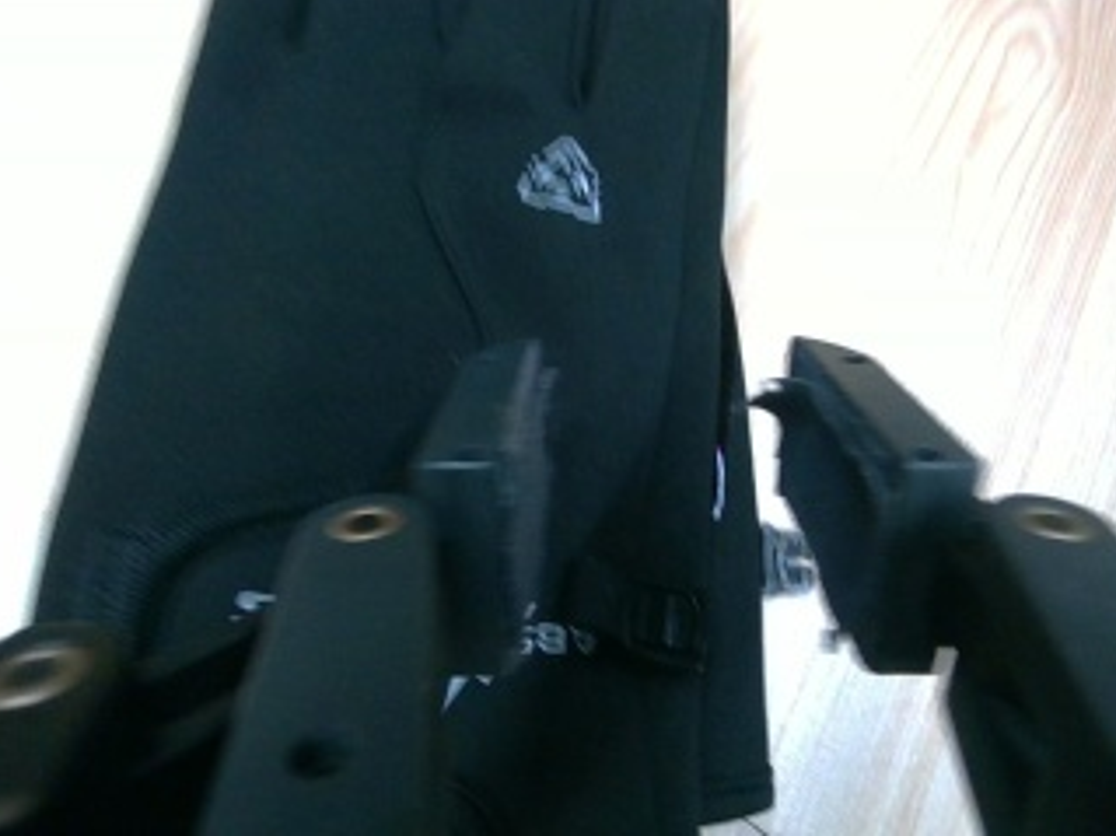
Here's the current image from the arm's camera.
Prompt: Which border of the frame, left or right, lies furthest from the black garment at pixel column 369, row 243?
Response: right

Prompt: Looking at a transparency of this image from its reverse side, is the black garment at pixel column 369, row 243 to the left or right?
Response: right

